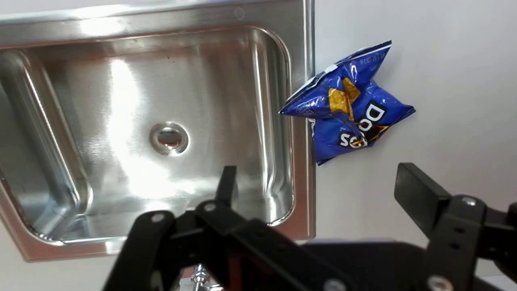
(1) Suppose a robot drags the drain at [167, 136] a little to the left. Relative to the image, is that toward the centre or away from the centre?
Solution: away from the centre
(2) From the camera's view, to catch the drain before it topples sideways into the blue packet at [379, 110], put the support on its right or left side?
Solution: right
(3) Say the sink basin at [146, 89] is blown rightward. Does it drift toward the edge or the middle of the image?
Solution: the middle
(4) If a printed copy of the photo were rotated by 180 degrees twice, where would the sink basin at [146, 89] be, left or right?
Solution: left
